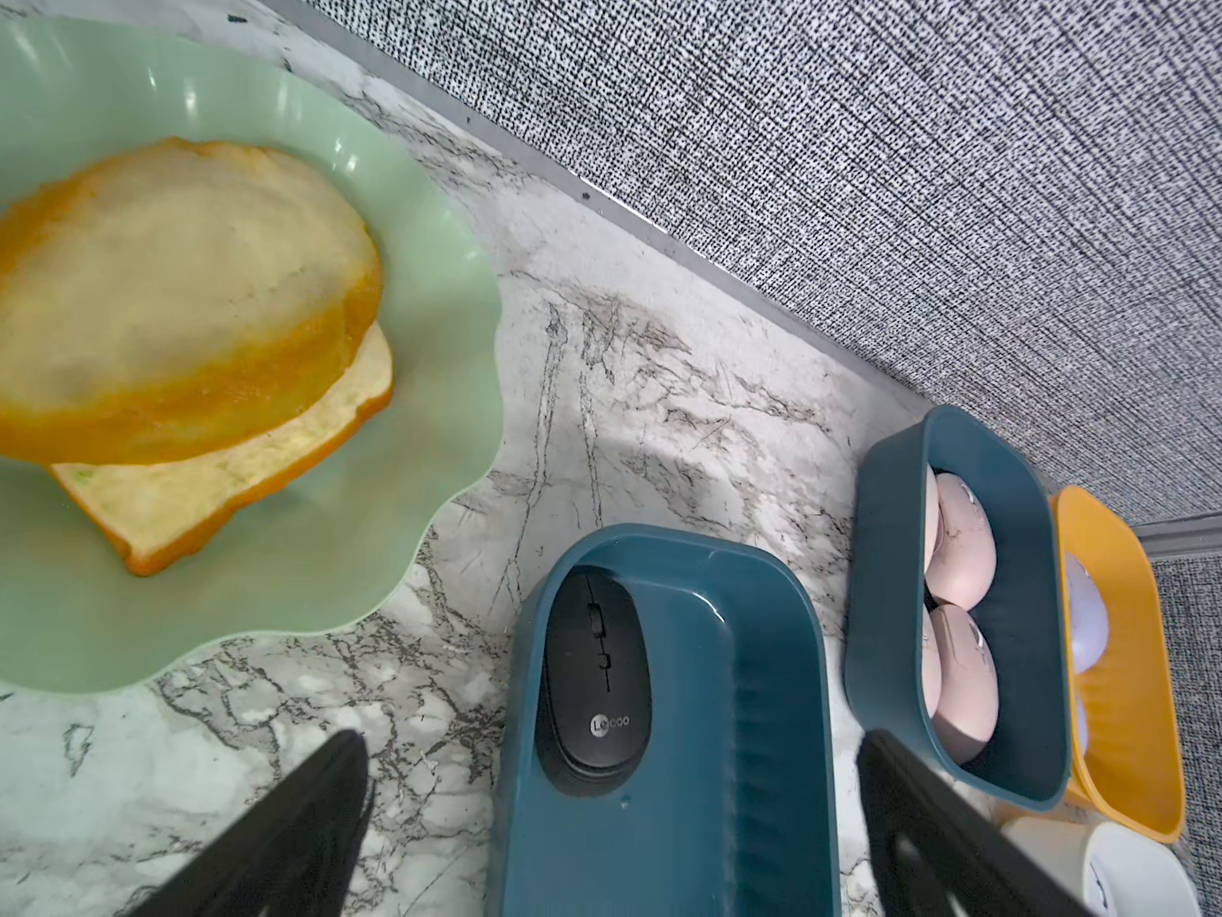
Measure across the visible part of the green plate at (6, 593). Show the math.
Physical size ~ 21.8 cm
Edges: (170, 37), (170, 662)
Apparent size = 662 - 37 = 625 px
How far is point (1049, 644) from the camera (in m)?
0.377
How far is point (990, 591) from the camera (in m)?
0.423
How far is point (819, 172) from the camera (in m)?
0.359
